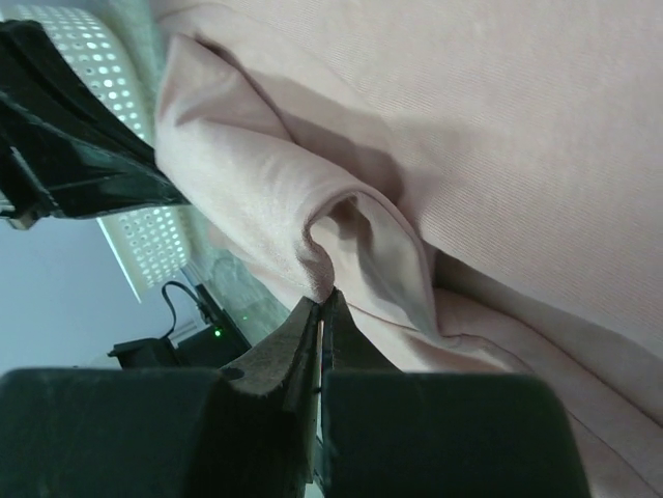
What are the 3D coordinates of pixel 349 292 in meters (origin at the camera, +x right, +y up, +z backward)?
(0.004, -0.020, -0.178)

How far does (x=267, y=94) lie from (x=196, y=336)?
0.426 metres

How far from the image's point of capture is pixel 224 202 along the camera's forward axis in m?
0.169

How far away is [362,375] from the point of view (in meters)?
0.034

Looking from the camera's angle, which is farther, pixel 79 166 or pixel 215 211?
pixel 79 166

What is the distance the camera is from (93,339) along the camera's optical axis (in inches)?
30.14

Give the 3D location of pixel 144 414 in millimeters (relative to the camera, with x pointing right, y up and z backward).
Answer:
(-15, -13, -32)

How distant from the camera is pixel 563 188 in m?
0.100

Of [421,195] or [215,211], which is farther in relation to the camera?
[215,211]

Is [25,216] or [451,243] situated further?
[25,216]

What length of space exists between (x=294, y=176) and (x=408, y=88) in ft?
0.152

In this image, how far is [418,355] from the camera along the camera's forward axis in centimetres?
15.3

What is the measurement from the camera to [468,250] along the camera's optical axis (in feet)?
0.409

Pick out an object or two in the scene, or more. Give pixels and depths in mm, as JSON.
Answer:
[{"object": "basket", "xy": [73, 43], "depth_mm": 357}]

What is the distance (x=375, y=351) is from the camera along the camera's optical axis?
0.090 metres

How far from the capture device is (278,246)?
0.144 meters

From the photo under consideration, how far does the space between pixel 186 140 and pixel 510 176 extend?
13.9 centimetres

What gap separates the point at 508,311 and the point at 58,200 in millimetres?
252
